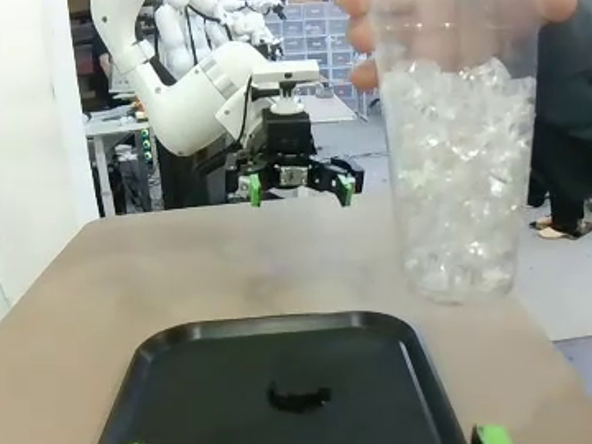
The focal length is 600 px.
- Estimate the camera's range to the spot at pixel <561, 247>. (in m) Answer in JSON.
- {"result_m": 3.04}
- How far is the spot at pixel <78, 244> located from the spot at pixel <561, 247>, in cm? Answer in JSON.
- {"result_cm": 283}
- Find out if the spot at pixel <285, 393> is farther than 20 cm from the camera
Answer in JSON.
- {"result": true}
